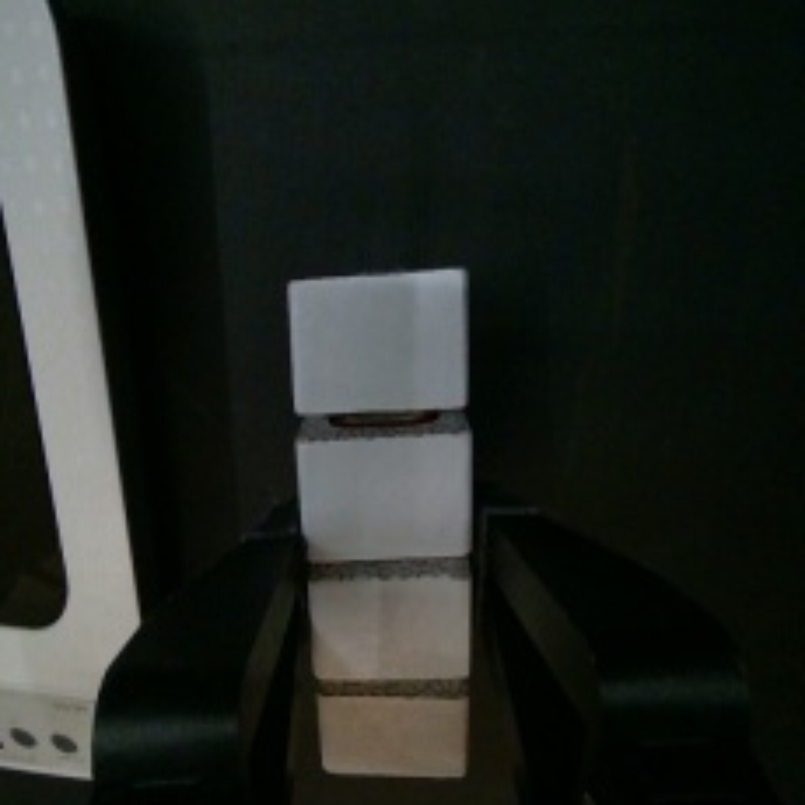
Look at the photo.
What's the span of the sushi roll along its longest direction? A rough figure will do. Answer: approximately 34 mm
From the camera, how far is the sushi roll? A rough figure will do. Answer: approximately 109 mm
